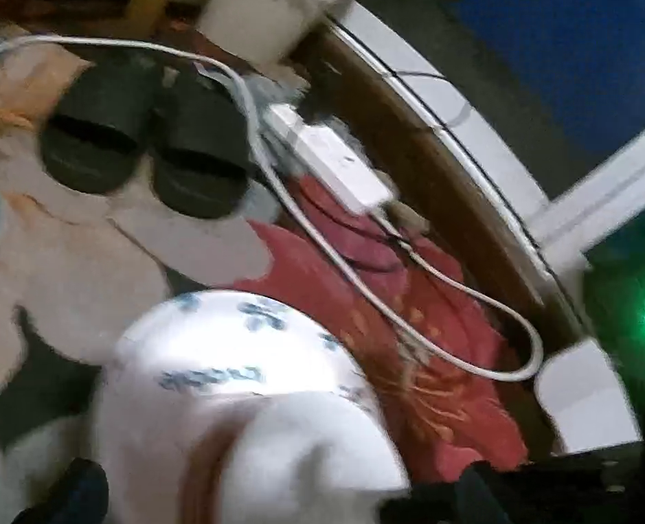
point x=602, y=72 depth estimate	0.475 meters.
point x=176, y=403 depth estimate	0.217 meters.
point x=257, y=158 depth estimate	0.435 meters.
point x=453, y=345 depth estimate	0.492 meters.
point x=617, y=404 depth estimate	0.366 meters.
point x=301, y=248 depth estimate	0.420 meters.
